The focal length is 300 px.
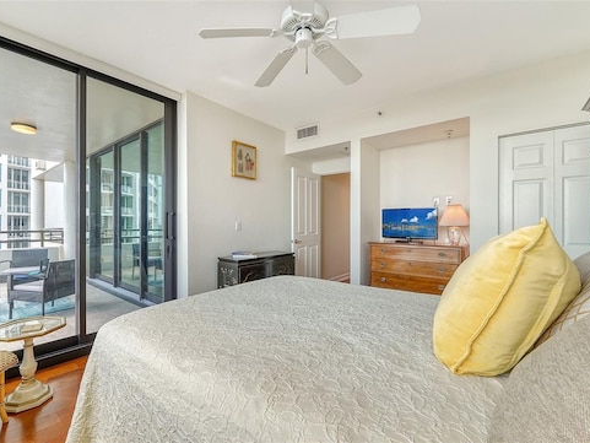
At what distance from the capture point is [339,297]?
1.70 metres

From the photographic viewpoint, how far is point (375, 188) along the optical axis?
4.38m

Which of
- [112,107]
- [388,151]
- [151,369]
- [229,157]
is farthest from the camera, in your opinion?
[388,151]

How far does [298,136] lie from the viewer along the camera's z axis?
173 inches

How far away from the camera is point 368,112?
3.83 metres

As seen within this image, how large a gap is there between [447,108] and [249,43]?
2239mm

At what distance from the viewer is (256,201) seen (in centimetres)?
401

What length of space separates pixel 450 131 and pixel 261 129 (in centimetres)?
235

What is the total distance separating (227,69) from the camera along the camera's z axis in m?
2.70

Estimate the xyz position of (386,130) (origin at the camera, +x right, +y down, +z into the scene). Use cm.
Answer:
(107, -109, 372)

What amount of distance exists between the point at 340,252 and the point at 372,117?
2949 millimetres

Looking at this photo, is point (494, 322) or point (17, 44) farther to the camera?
point (17, 44)

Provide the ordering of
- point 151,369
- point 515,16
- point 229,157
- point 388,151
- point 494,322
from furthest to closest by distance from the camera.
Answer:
point 388,151
point 229,157
point 515,16
point 151,369
point 494,322

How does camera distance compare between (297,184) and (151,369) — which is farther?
(297,184)

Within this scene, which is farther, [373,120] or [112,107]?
[373,120]

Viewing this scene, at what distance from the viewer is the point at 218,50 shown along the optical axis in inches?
95.2

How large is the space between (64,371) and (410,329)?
250 cm

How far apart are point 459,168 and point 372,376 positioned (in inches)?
149

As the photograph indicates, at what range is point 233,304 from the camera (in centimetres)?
149

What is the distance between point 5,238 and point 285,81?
11.3 ft

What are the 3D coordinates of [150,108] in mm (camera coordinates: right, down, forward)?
(-1625, -1257, 3144)

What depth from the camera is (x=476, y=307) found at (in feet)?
2.73

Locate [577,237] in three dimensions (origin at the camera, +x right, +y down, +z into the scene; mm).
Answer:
(2494, 142, 2962)
